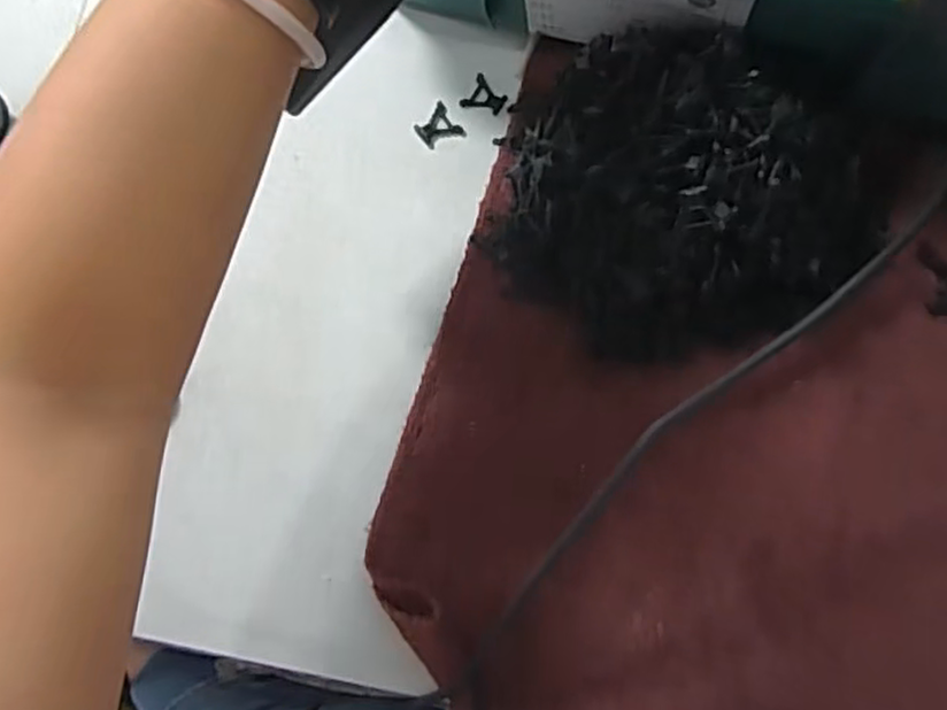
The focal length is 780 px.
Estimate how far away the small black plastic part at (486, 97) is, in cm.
40.6
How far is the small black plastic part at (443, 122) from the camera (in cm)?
40.4
